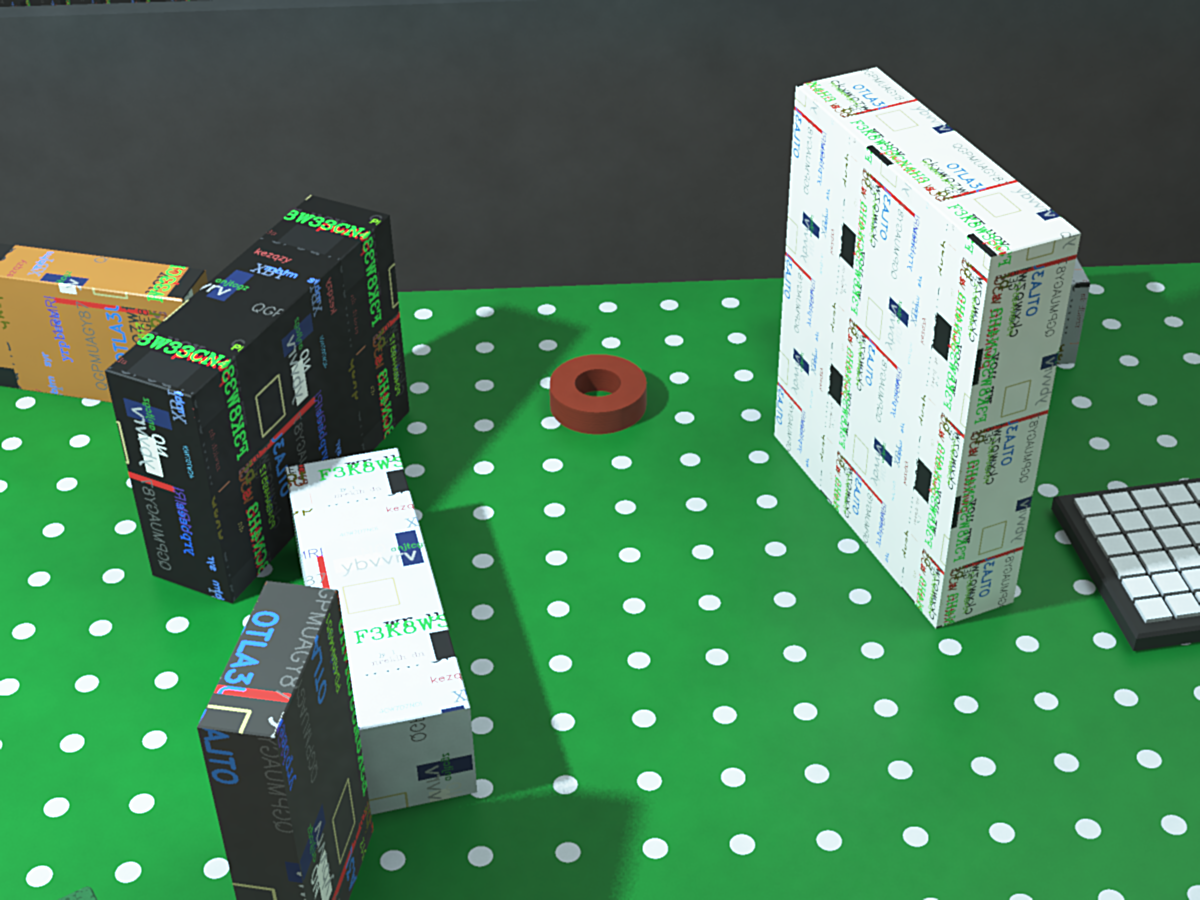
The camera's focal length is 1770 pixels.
Input: Find the distance between the box seen at (x=260, y=392) and the camera. Tell me briefly.
Output: Depth: 104.6 cm.
Input: Is the surface at (x=960, y=470) less than 50 cm out from the lens? Write 1 for yes and 0 for no.
Output: 0
Input: how far behind the surface at (x=639, y=375), depth-wise, is the surface at (x=181, y=215)? Answer in a sentence.
Output: The surface at (x=181, y=215) is 33.5 cm farther back.
Input: how far away is the surface at (x=232, y=851) from the camera in this shot
Answer in a sentence.
Output: I'd say 81.9 cm.
Input: Estimate how far from the lens the surface at (x=291, y=493) is. Answer in a sentence.
Output: I'd say 105.7 cm.
